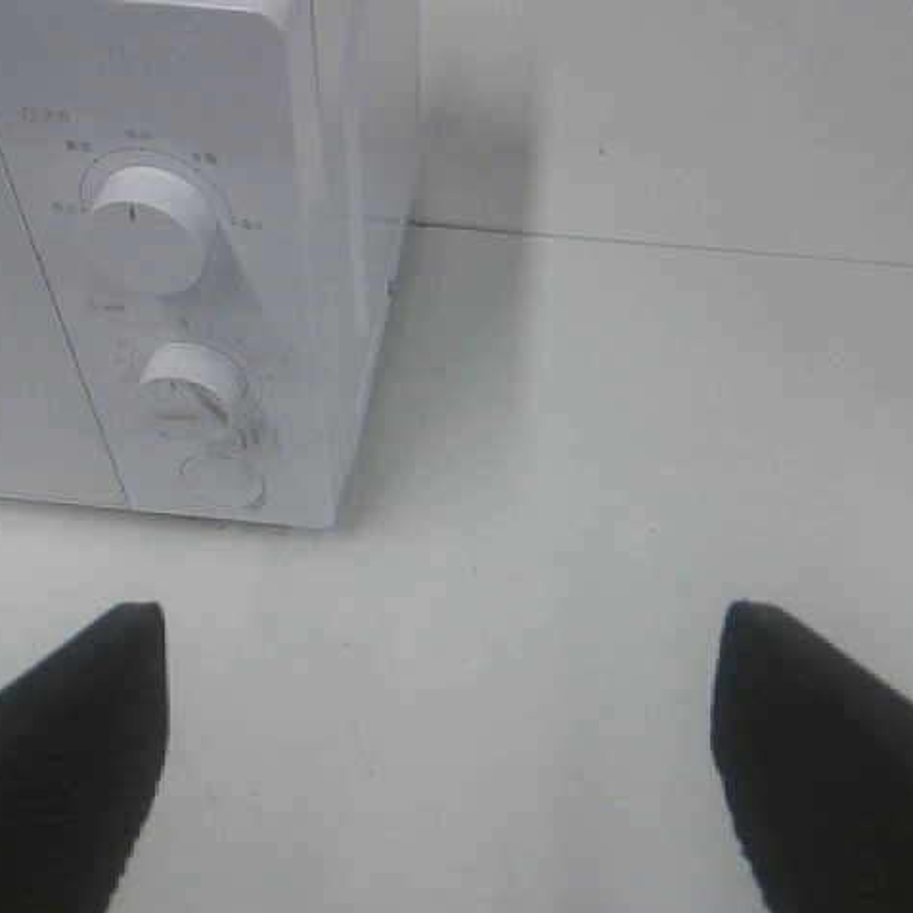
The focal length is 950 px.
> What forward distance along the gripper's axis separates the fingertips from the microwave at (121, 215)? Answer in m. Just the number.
0.189
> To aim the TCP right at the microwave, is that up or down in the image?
up
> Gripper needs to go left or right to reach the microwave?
left
